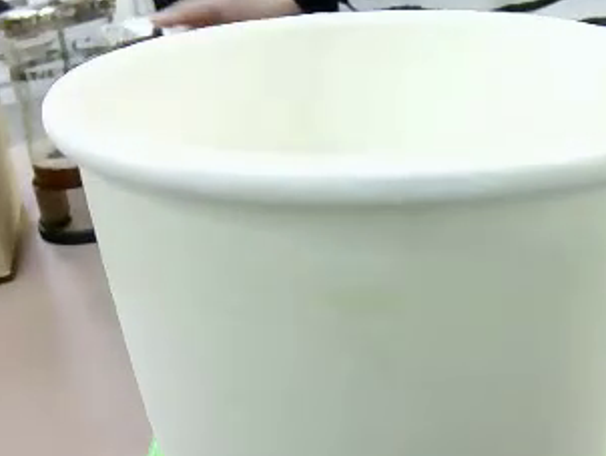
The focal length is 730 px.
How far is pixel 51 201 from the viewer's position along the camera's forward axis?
51.2 centimetres

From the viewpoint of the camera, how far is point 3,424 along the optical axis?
322mm

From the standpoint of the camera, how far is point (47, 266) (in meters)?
0.488

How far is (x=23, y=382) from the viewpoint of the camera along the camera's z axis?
354mm

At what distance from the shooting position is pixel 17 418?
32.6cm

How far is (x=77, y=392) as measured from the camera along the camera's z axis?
0.341 metres

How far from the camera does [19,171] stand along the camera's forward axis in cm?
71.3

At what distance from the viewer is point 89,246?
51.0 cm
